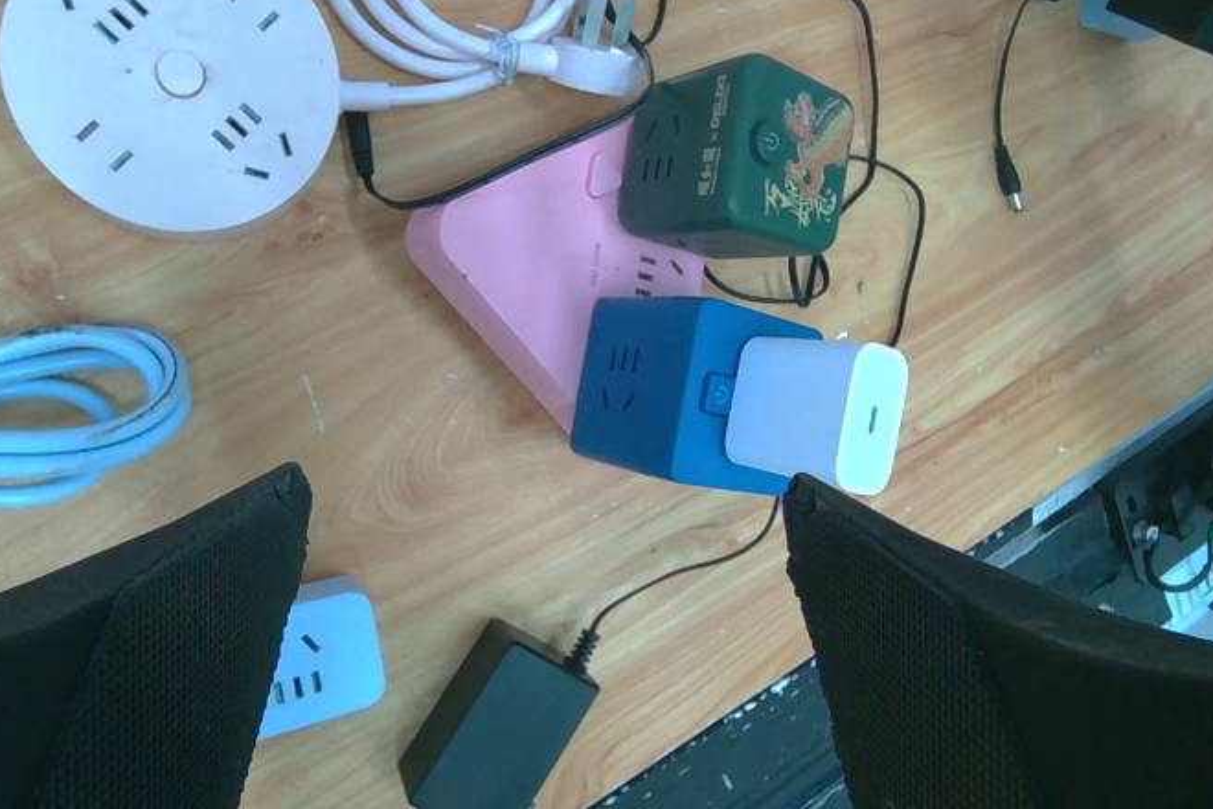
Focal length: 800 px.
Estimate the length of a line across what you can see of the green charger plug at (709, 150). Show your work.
Real size ≈ 7.6 cm
Edges: (630, 136), (845, 175)
Apparent size = √((845 - 630)² + (175 - 136)²) = 219 px
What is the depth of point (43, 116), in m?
0.24
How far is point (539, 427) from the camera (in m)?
0.33
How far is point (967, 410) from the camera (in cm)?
41.1
